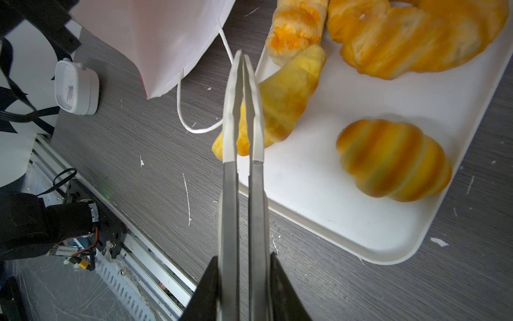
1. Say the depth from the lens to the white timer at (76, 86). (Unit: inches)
Around 13.6 inches
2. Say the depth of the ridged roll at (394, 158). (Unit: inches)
Around 5.8 inches
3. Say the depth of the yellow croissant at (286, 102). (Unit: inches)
Around 6.6 inches
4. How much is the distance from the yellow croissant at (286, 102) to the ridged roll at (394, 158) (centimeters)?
Around 10.0 centimeters
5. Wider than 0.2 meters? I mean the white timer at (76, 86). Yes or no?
No
